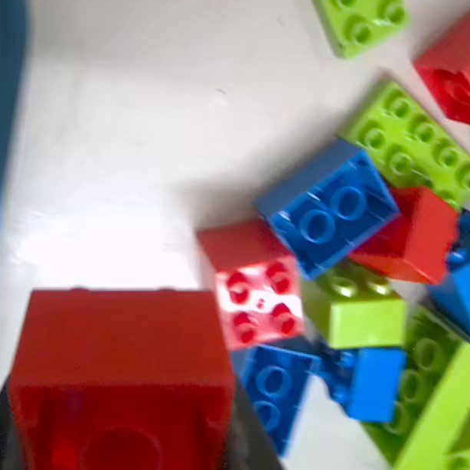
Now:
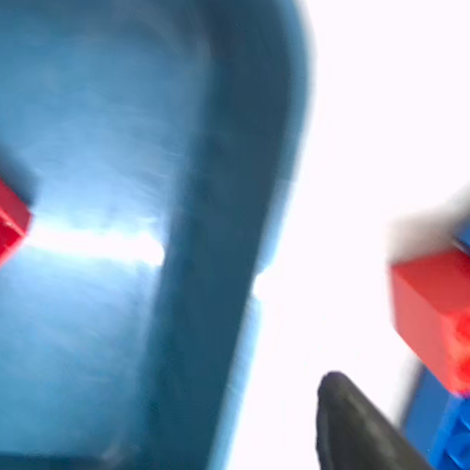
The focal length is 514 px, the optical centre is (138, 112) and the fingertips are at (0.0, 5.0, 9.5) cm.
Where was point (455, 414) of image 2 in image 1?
[248, 375]
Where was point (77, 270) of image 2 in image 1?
out of view
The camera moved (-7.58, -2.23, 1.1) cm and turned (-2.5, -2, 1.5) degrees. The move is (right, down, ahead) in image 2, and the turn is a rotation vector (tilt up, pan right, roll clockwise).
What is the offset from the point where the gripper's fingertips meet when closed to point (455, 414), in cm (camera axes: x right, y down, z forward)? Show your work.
Match in image 1: (248, 375)
Lens distortion: small
Without the rotation = (248, 375) rotated by (2.5, 2, -1.5) degrees = (271, 346)
Parallax in x = 271 - 455 = -184 px
Pixels from centre = 271 - 138 = 133 px
Depth = (focal length * move right - pixels from centre * move ahead) / parallax = (514 * (-7.58) - 133 * 1.1) / (-184) = (-3896.12 - 146.3) / (-184) = -4042.42 / (-184) = 22.0 cm
Right of the camera ≈ 13.7 cm
Down from the camera ≈ 12.2 cm
From the fingertips = (right, down, depth) - fingertips = (13.7, 12.2, 22.0) - (0.0, 5.0, 9.5) = (13.7, 7.2, 12.5) cm
Would the fingertips close on that exact spot? no
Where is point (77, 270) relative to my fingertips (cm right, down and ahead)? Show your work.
Match in image 1: out of view, so can't triangulate
Depth by eye ≈ 21.1 cm
Right of the camera ≈ -2.5 cm
Down from the camera ≈ 6.1 cm
From the fingertips = (right, down, depth) - fingertips = (-2.5, 6.1, 21.1) - (0.0, 5.0, 9.5) = (-2.5, 1.1, 11.6) cm
Would the fingertips close on that exact spot? no
